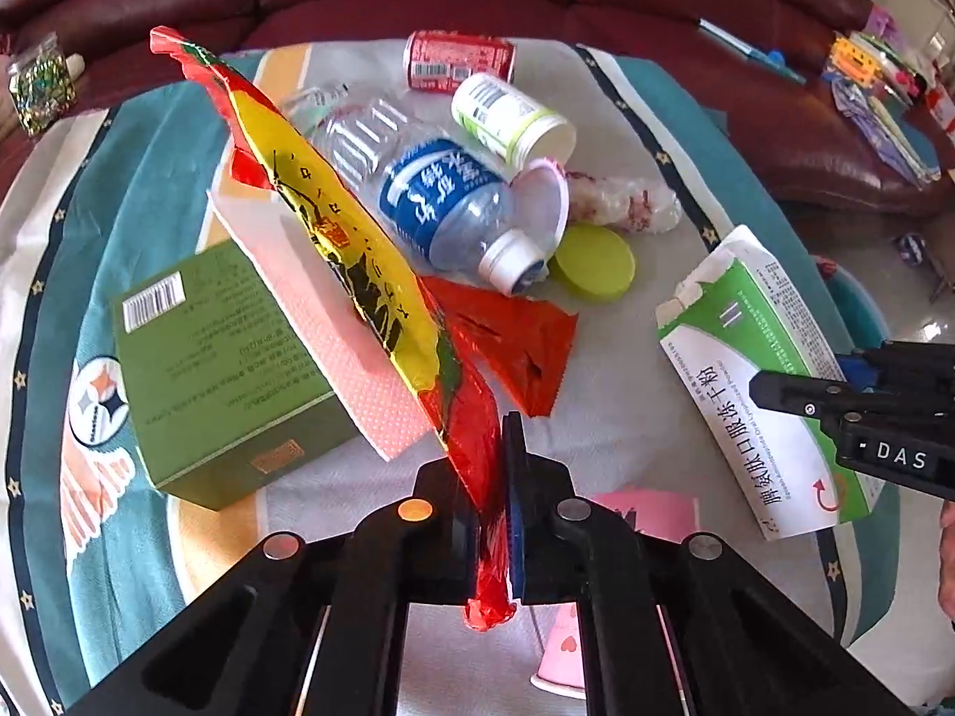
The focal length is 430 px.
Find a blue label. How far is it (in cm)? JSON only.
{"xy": [437, 175], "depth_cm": 20.4}
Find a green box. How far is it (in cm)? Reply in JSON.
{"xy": [231, 404], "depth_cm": 13.3}
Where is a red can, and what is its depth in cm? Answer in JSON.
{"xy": [437, 59], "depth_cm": 30.9}
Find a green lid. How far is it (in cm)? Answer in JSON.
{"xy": [595, 263], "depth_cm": 25.6}
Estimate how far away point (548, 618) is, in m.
0.162
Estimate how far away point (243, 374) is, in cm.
14.0
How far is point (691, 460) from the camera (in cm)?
21.0
